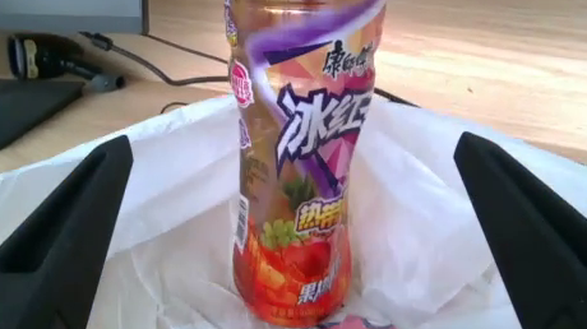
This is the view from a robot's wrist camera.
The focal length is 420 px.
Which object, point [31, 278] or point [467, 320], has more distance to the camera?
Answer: point [467, 320]
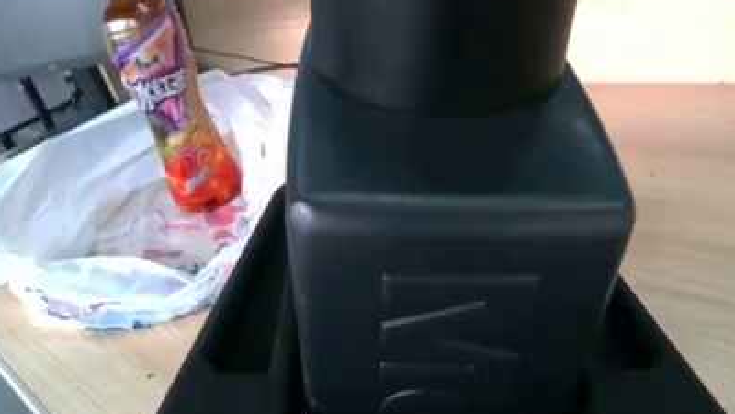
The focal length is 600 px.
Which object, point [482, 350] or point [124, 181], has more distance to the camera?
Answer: point [124, 181]
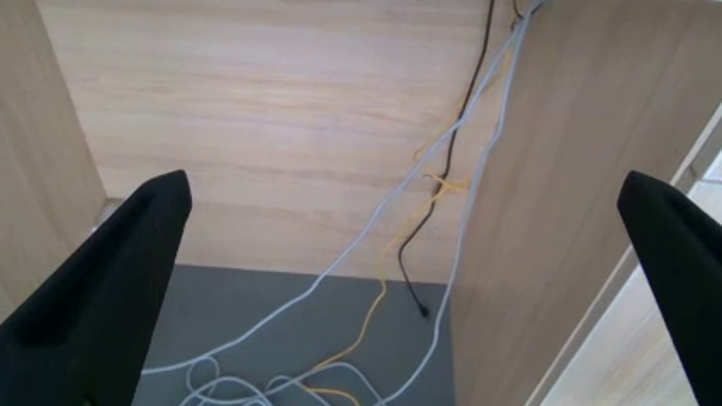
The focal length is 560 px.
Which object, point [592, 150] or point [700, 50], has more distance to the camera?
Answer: point [592, 150]
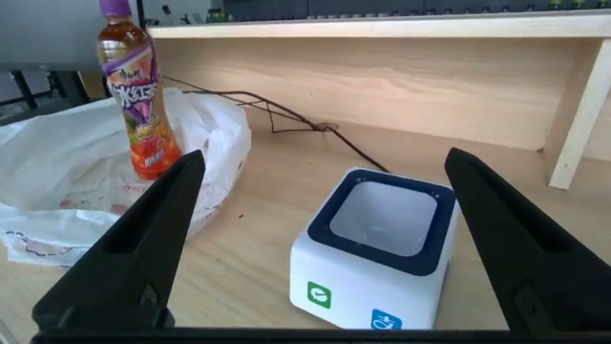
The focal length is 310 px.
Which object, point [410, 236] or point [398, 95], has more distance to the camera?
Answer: point [398, 95]
